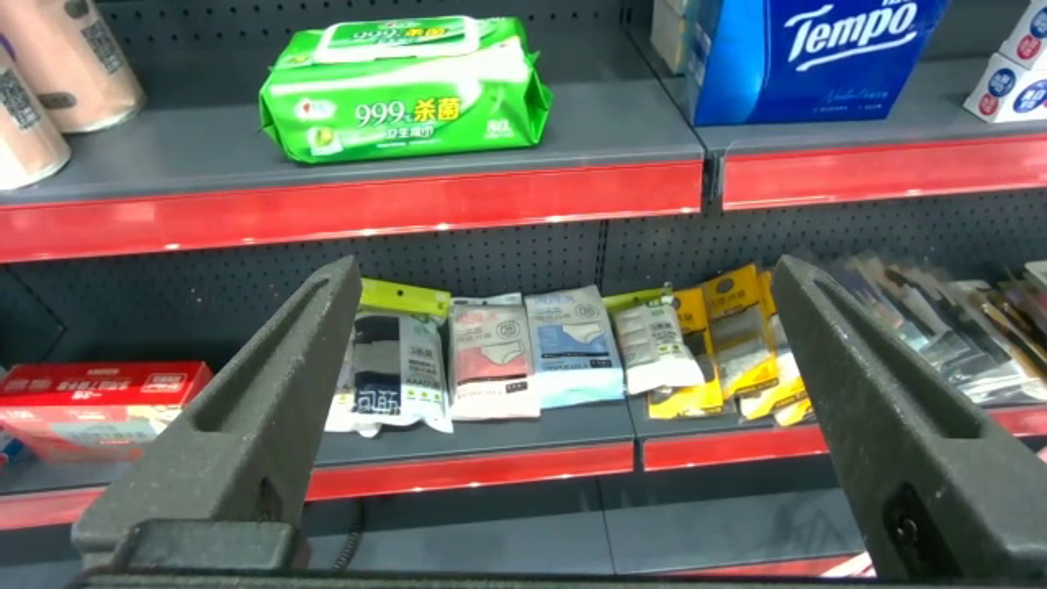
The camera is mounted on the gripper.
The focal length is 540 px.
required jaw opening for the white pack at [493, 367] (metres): 0.11
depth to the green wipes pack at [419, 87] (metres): 0.37
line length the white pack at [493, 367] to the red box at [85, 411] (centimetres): 49
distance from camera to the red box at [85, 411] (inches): 25
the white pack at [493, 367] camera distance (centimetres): 74
